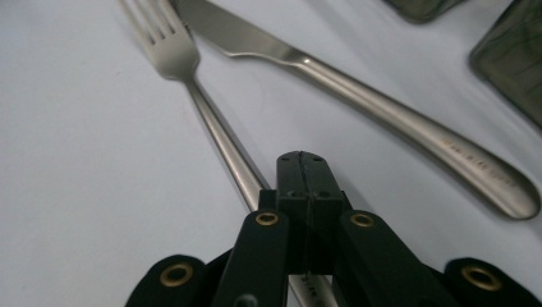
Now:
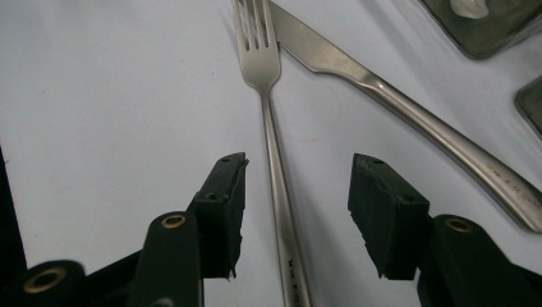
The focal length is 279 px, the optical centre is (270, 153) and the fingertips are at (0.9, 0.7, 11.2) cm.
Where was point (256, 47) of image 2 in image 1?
[162, 38]
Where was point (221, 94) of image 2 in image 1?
[128, 93]
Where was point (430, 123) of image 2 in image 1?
[369, 97]
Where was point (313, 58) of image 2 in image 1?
[228, 40]
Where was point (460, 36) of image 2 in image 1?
[397, 0]
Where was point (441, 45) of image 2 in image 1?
[377, 12]
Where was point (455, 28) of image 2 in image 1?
out of view
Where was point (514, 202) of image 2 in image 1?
[482, 183]
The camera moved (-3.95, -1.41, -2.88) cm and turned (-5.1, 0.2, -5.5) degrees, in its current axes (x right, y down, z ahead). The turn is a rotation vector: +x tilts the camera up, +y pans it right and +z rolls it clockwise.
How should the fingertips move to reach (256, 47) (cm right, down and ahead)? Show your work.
Same point in image 1: (162, 38)
Lens distortion: small
Corrected for the turn = (162, 38) rotated by (5.1, -0.2, 5.5) degrees = (169, -3)
Disparity in x = 169 - 256 = -87 px
Pixels from centre = 169 - 270 = -101 px
Depth = (focal length * move right - pixels from centre * move ahead) / disparity = (279 * (-3.95) - (-101) * (-2.88)) / (-87) = (-1102.05 - 290.88) / (-87) = -1392.93 / (-87) = 16.0 cm
Right of the camera = (x - centre x) * depth / focal length = (256 - 270) * 16.0 / 279 = -0.8 cm
Down from the camera = (y - centre y) * depth / focal length = (47 - 153) * 16.0 / 279 = -6.1 cm
From the fingertips = (right, down, depth) - fingertips = (-0.8, -6.1, 16.0) - (0.9, 0.7, 11.2) = (-1.7, -6.8, 4.8) cm
Between the fingers? no
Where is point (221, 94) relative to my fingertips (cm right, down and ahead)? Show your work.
Same point in image 1: (128, 93)
Lens distortion: small
Corrected for the turn = (128, 93) rotated by (5.1, -0.2, 5.5) degrees = (131, 52)
Disparity in x = 131 - 221 = -90 px
Pixels from centre = 131 - 270 = -139 px
Depth = (focal length * move right - pixels from centre * move ahead) / disparity = (279 * (-3.95) - (-139) * (-2.88)) / (-90) = (-1102.05 - 400.32) / (-90) = -1502.37 / (-90) = 16.7 cm
Right of the camera = (x - centre x) * depth / focal length = (221 - 270) * 16.7 / 279 = -2.9 cm
Down from the camera = (y - centre y) * depth / focal length = (94 - 153) * 16.7 / 279 = -3.5 cm
From the fingertips = (right, down, depth) - fingertips = (-2.9, -3.5, 16.7) - (0.9, 0.7, 11.2) = (-3.8, -4.2, 5.5) cm
Between the fingers? no
